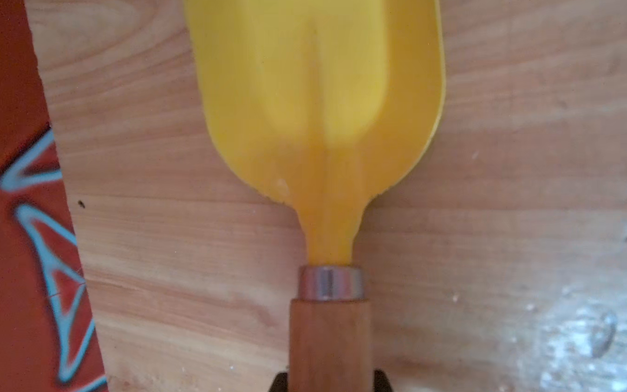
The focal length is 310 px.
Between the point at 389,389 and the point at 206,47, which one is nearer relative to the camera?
the point at 389,389

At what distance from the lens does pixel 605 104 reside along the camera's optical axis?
2.70 inches

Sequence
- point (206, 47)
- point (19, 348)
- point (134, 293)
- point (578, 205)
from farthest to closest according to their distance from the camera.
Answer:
1. point (19, 348)
2. point (134, 293)
3. point (206, 47)
4. point (578, 205)

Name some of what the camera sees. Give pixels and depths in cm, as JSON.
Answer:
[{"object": "yellow shovel", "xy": [311, 61], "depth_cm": 9.3}]

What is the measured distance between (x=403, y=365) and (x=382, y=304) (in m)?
0.020

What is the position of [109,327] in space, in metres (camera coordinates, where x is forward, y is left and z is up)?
(0.171, 0.110, -0.067)

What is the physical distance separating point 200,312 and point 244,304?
2.5 cm

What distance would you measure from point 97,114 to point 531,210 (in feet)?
0.564

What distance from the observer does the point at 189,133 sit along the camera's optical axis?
12.4 centimetres

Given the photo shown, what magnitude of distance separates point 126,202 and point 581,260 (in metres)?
0.169

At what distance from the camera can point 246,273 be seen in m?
0.121

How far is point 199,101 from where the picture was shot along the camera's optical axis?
0.390 ft

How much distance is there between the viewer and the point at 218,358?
0.447ft

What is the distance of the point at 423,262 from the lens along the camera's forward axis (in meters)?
0.091

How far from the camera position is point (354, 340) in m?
0.076

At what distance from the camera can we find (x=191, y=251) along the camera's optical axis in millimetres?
133

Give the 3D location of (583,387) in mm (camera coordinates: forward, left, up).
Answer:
(78, -72, -48)

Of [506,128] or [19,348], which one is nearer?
[506,128]
